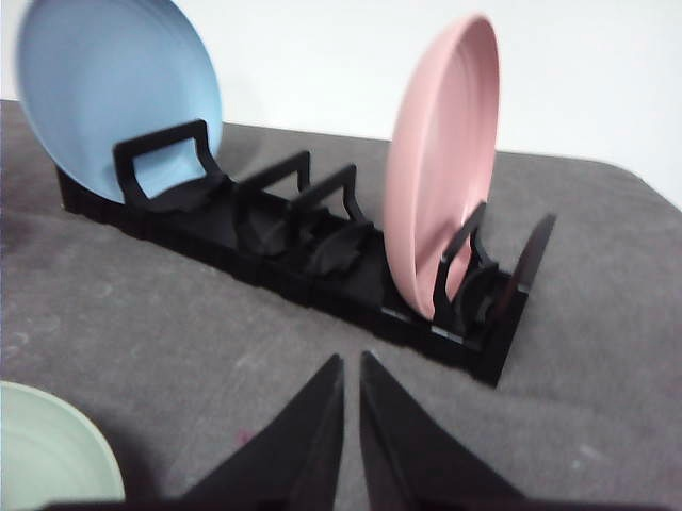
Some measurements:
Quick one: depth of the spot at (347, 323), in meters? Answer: 0.350
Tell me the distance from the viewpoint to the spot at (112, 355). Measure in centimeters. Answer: 29.9
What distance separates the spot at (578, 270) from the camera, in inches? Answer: 17.7
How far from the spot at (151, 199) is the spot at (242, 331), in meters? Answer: 0.175
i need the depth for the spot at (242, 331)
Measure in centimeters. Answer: 33.0
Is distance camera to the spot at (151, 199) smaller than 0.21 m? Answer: Nope
